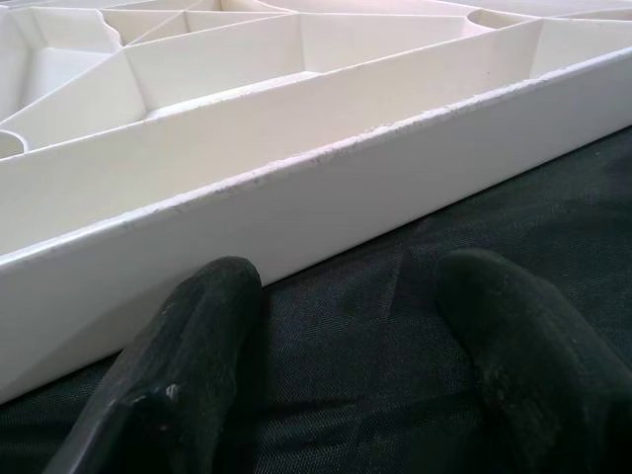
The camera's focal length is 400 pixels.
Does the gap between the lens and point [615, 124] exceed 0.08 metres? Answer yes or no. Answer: Yes
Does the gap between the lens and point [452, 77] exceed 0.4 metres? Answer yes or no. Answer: No
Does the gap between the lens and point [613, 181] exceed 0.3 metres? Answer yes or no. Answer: No
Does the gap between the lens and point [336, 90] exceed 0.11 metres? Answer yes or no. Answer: Yes
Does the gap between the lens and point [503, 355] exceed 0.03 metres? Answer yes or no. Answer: Yes
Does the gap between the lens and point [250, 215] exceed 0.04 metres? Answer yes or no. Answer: Yes
